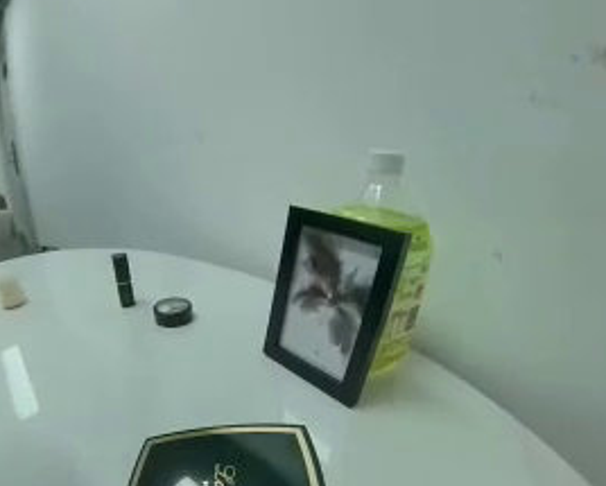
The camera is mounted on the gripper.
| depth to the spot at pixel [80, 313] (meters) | 0.402 |
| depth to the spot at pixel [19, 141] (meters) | 2.194 |
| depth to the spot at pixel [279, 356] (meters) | 0.339 |
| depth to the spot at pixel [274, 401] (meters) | 0.286 |
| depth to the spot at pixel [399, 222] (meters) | 0.303 |
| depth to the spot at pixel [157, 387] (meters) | 0.281 |
